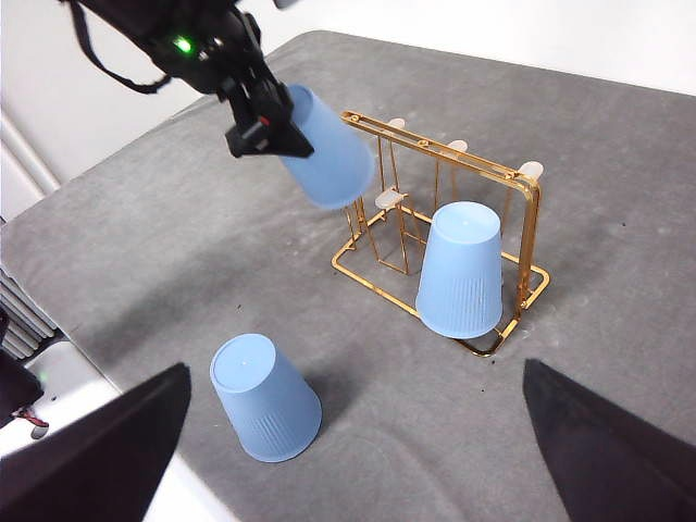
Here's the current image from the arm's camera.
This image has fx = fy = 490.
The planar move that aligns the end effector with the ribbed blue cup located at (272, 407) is 7.0 cm left and 18.9 cm down.
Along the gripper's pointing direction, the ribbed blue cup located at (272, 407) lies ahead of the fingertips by 23.1 cm.
